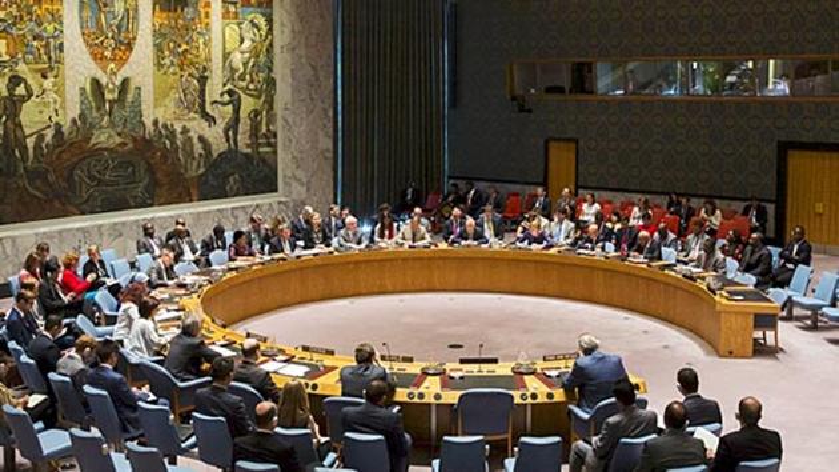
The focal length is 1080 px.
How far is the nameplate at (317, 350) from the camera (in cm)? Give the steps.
Edge pixels: (299, 347), (335, 352)
Real size ≈ 35.4 cm
Size in the image = √((335 − 299)² + (352 − 347)²) = 36 px
Depth = focal length × real size / size in the image = 1080 × 35.4 / 36 = 1062.0 cm
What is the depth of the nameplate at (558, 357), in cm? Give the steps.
Edge pixels: (542, 359), (578, 355)
Real size ≈ 34.5 cm
Size in the image = √((578 − 542)² + (359 − 355)²) = 36 px
Depth = focal length × real size / size in the image = 1080 × 34.5 / 36 = 1035.0 cm
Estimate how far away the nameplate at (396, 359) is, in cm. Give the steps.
Edge pixels: (379, 357), (414, 359)
Real size ≈ 32.5 cm
Size in the image = √((414 − 379)² + (359 − 357)²) = 35 px
Depth = focal length × real size / size in the image = 1080 × 32.5 / 35 = 1002.9 cm
